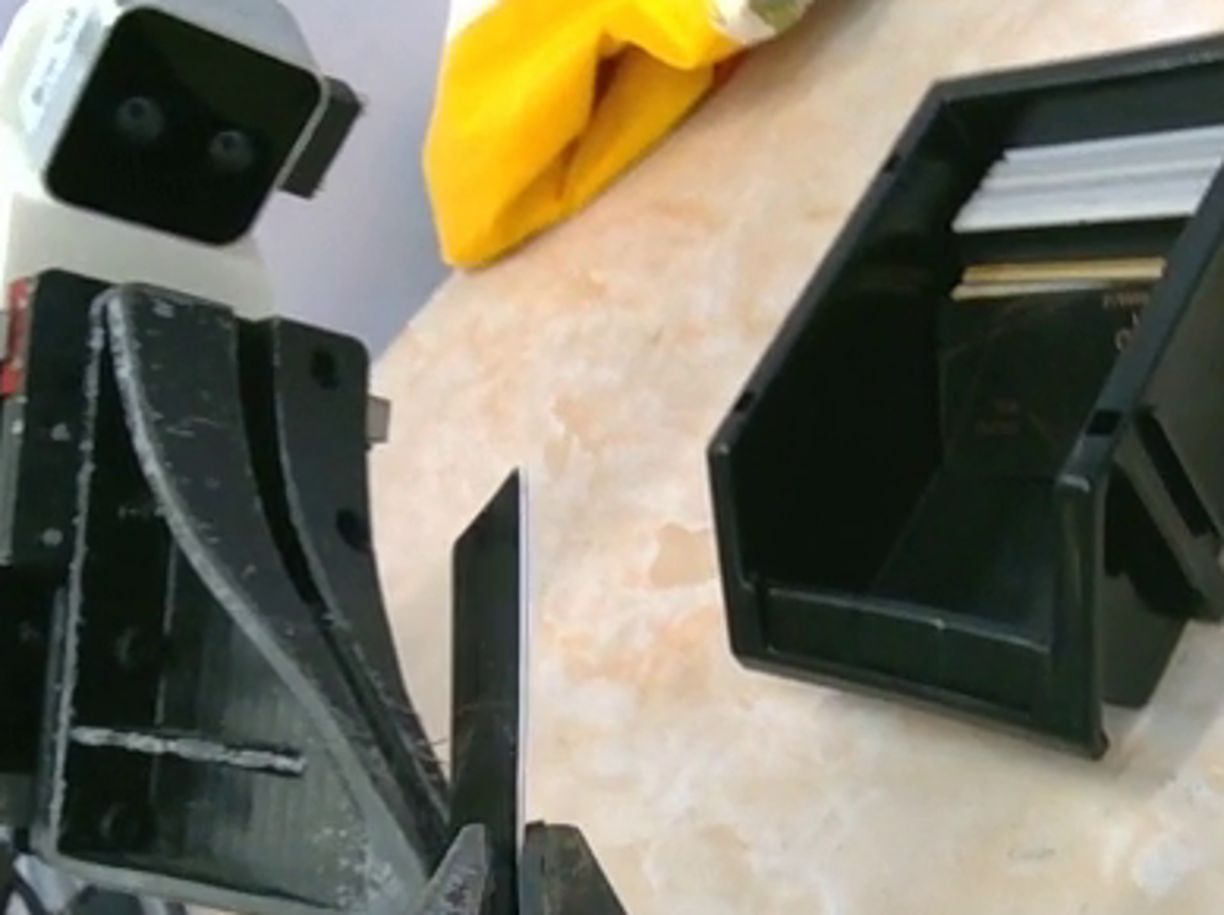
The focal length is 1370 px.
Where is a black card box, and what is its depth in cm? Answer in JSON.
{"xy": [983, 485], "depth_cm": 41.6}
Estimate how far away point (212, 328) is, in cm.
23.4
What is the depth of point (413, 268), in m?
0.78
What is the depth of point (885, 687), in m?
0.36
